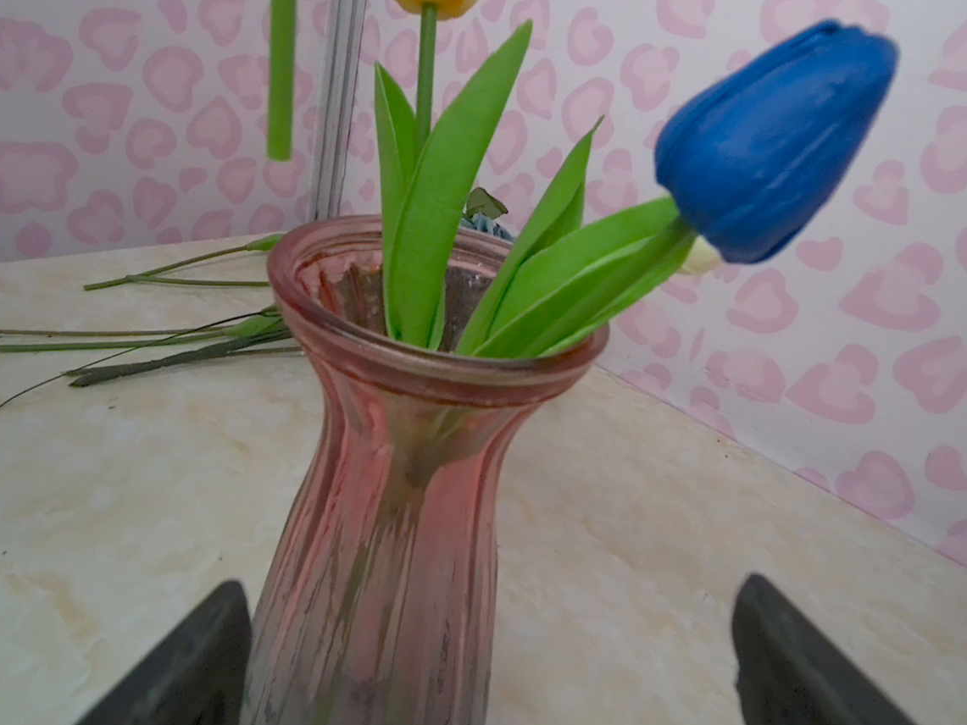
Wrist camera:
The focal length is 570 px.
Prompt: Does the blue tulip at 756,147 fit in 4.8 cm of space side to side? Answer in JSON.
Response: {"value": true}

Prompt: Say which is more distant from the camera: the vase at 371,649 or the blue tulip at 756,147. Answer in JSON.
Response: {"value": "vase"}

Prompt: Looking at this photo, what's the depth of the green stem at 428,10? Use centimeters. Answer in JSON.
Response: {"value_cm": 17.9}

